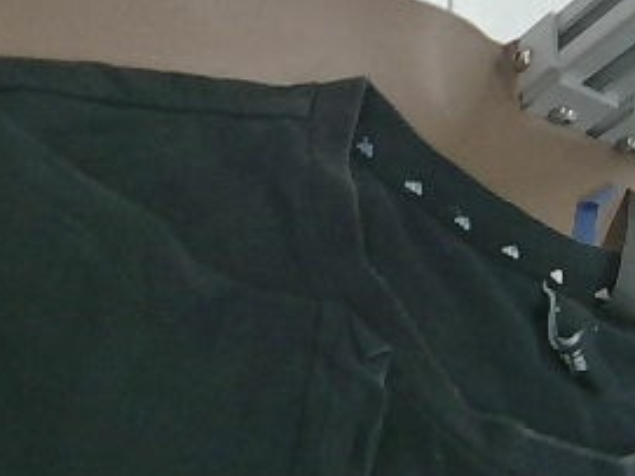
measured depth of the surface at (x=331, y=432)	0.309 m
viewer distance to the surface at (x=444, y=381)	0.334 m
lens-to-surface at (x=275, y=357) distance	0.311 m
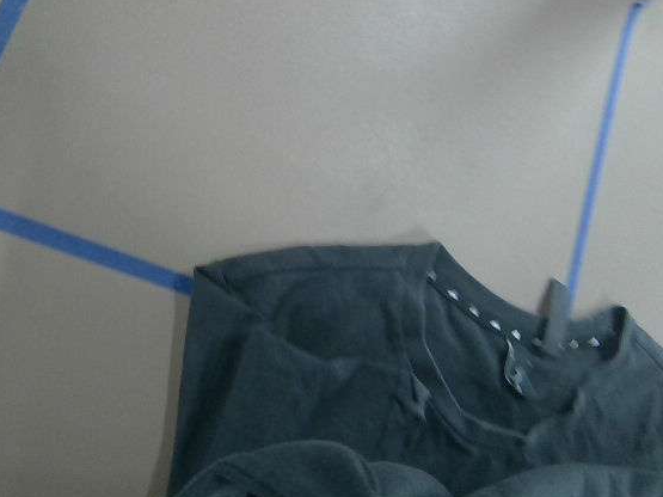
measured depth of the surface at (x=50, y=472)	0.267 m
viewer distance to the surface at (x=489, y=354)	0.382 m
lens-to-surface at (x=648, y=17) distance	0.472 m
